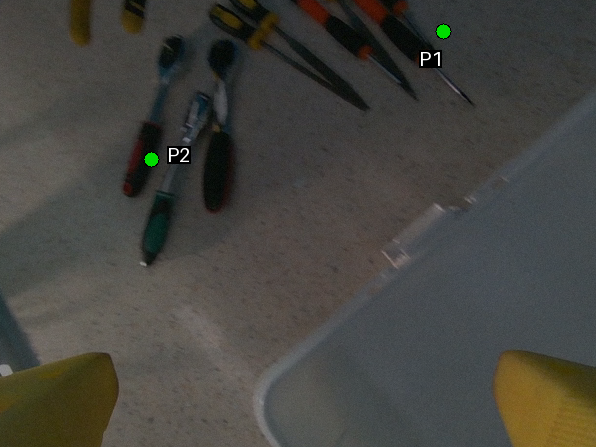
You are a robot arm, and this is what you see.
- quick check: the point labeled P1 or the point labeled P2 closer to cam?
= point labeled P1
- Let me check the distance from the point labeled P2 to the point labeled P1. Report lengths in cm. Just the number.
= 25.5
